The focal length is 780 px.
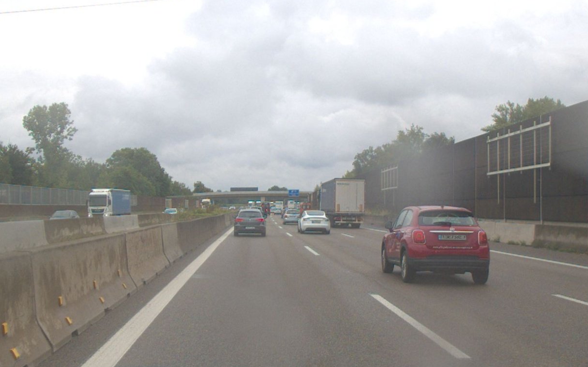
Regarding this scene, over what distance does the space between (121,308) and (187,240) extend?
15.1 metres

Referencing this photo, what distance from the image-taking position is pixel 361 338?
896 cm

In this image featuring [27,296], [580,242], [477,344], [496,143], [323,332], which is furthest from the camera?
[496,143]

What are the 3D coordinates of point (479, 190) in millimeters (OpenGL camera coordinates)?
(12240, -427, -52240)

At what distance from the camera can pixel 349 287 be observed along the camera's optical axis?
579 inches

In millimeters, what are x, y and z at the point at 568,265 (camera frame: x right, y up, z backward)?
(7587, -2181, -21843)

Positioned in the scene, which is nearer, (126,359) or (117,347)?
(126,359)

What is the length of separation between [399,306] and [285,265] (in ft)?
26.4

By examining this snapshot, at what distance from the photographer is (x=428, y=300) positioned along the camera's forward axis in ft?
42.3

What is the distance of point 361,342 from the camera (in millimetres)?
8736

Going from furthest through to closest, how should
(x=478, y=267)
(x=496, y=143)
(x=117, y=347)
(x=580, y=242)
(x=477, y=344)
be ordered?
(x=496, y=143)
(x=580, y=242)
(x=478, y=267)
(x=477, y=344)
(x=117, y=347)

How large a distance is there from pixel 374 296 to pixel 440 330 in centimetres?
366

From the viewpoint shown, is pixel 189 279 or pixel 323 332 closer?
pixel 323 332

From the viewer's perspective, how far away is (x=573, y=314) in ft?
37.2

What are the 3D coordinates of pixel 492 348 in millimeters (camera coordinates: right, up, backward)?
(2151, -1707, -8515)

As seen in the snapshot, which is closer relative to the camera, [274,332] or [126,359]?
[126,359]

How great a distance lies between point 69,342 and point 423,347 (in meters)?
3.84

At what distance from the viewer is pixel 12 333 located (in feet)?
22.6

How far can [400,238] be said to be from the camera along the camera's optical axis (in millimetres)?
17208

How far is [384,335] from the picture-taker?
9357 millimetres

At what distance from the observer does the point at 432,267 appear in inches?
591

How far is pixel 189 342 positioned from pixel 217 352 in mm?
670

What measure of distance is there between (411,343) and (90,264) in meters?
4.43
